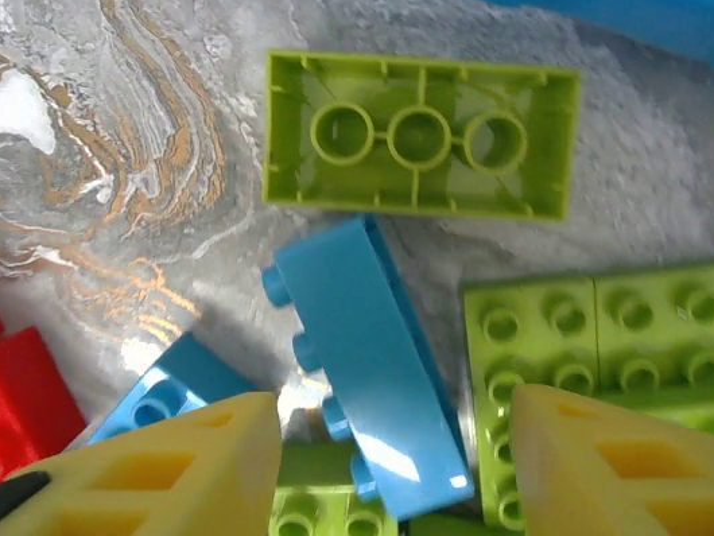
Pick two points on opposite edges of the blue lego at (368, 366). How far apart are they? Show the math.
Real size: about 6.4 cm
Endpoints: (312, 236), (430, 511)
Size in the image = sqrt((430 - 312)^2 + (511 - 236)^2) = 299 px
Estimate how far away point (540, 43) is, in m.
0.13
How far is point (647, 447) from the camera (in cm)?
7.0
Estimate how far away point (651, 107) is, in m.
0.13
